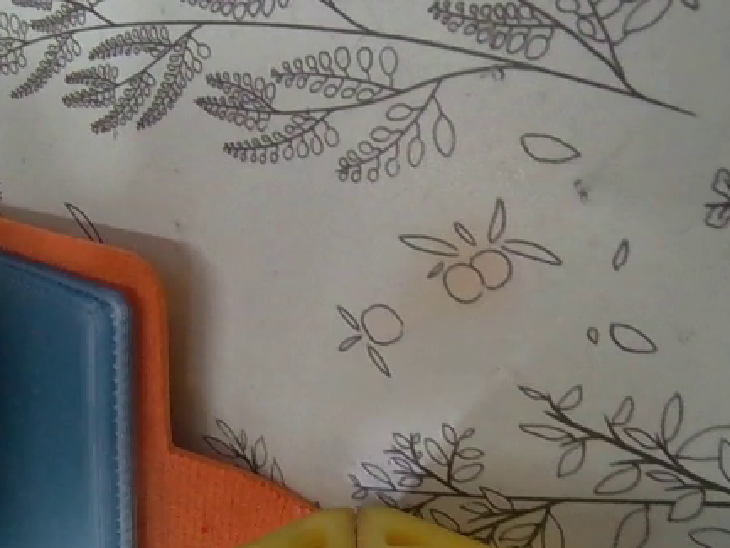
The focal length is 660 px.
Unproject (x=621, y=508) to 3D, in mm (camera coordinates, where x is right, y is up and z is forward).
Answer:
(31, -28, 79)

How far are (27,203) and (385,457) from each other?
0.075 meters

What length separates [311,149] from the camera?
88 mm

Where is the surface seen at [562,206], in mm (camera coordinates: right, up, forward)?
(23, 8, 76)

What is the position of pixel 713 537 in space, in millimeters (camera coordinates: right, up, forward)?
(40, -30, 75)

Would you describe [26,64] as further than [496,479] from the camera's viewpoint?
Yes

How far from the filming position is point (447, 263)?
0.273ft

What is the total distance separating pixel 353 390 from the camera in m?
0.092

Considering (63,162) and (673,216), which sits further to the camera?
(63,162)

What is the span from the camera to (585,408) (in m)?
0.079

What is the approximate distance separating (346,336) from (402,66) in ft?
0.118

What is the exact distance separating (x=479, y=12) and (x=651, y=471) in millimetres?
57

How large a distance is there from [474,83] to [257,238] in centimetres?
3.7

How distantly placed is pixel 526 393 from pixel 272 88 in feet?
0.171

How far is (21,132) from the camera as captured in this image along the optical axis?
0.110m

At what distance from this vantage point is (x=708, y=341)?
0.237ft

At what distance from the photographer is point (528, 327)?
0.263 feet

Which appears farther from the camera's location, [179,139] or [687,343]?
[179,139]

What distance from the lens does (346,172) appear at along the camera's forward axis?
0.087m

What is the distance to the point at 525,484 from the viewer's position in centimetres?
8.4
